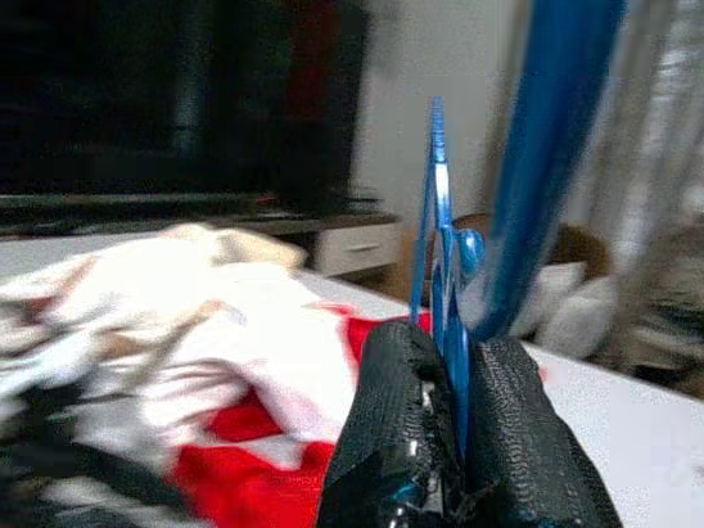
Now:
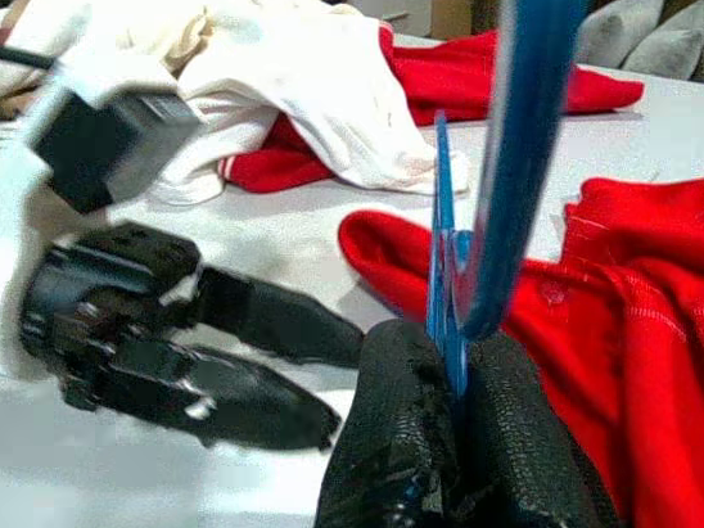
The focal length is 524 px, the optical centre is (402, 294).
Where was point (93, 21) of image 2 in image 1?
[129, 297]
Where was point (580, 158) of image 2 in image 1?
hidden
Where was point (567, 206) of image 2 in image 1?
hidden
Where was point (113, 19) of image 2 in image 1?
[141, 298]
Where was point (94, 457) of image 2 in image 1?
out of view
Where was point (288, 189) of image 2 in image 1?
[250, 440]
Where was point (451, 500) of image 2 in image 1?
on the gripper
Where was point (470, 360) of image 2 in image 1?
on the gripper
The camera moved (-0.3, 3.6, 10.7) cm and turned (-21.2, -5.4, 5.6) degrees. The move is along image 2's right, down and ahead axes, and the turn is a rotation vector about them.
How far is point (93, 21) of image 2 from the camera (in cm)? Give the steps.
In image 1: (129, 297)
Lens distortion: small
With the camera's turn undone = (129, 297) rotated by (21.2, 5.4, -5.6) degrees = (168, 125)
Parallax in y = 125 − 21 = 104 px
Pixels from centre = 125 − 294 = -169 px
Depth = (focal length × move down − pixels from centre × move ahead) ÷ parallax = (524 × 3.6 − (-169) × 10.7) ÷ 104 = (1886.4 − (-1808.3)) ÷ 104 = 3694.7 ÷ 104 = 35.5 cm
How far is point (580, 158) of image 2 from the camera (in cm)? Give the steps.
In image 1: hidden, so can't triangulate
Depth ≈ 40.6 cm
